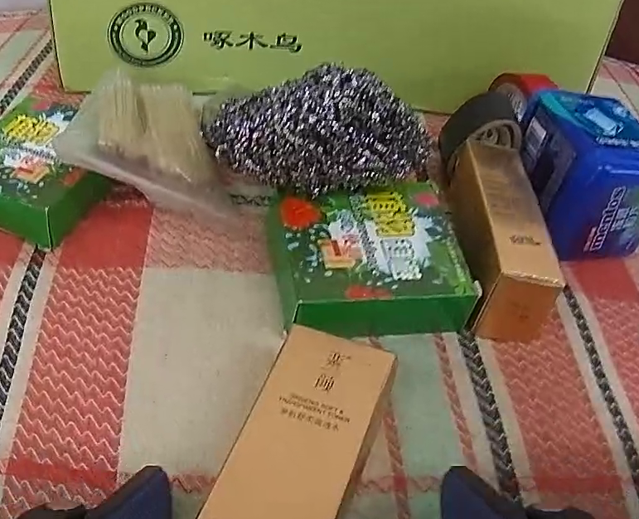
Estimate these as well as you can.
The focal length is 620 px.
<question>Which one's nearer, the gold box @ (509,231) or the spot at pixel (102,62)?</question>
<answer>Looks like the gold box @ (509,231).</answer>
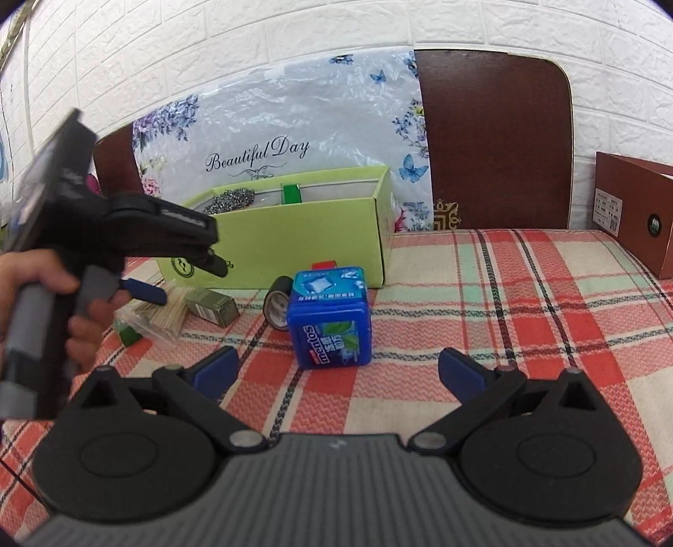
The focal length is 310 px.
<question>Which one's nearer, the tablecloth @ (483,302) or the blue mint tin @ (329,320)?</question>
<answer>Looks like the blue mint tin.</answer>
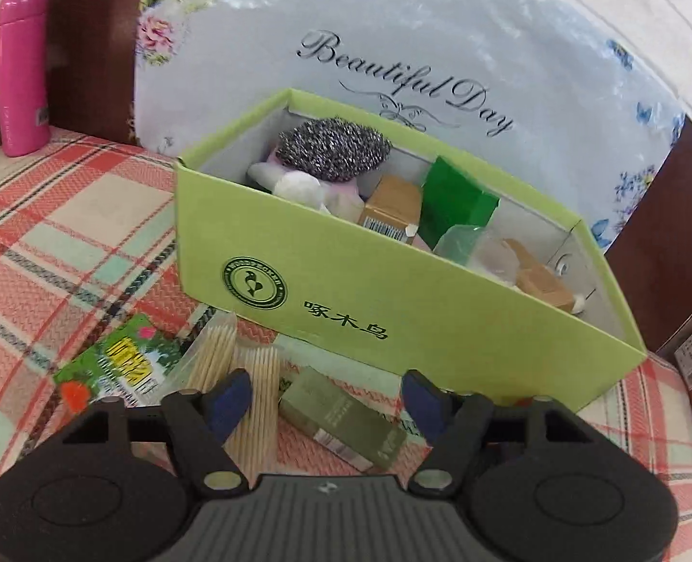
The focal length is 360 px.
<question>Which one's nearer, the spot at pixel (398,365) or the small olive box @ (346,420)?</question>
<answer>Looks like the small olive box @ (346,420).</answer>
